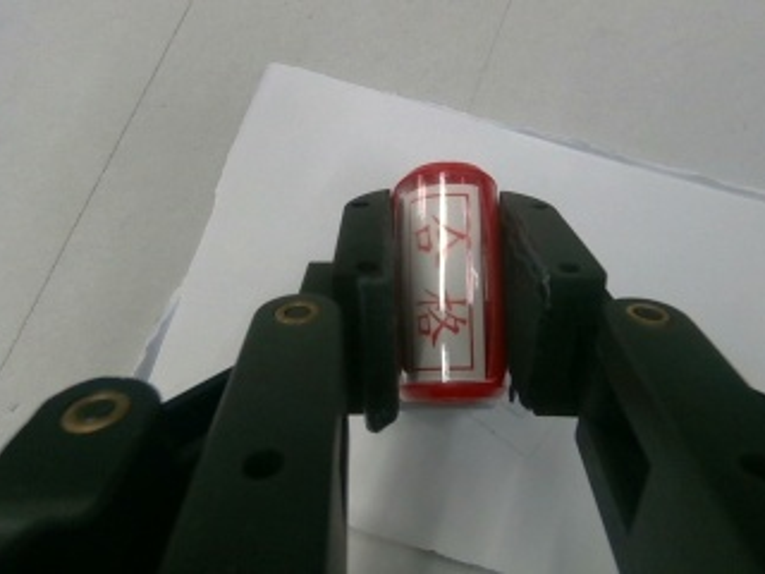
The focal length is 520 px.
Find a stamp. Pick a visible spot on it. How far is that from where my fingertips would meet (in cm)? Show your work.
Where the fingertips would meet: pixel (431, 264), depth ≈ 10.8 cm
Stamp: pixel (448, 288), depth ≈ 10.3 cm
Forward = object depth − fingertip depth = 10.3 − 10.8 = -0.5 cm
Right of the fingertips ≈ 0.3 cm
Down from the fingertips ≈ 0.5 cm
Distance = √(forward² + right² + down²) = √((-0.5)² + 0.3² + 0.5²) = 0.8 cm
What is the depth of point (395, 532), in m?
0.122
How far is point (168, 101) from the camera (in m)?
0.150
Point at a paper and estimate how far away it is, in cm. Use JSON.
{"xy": [641, 240], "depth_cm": 13.6}
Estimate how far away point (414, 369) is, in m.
0.102
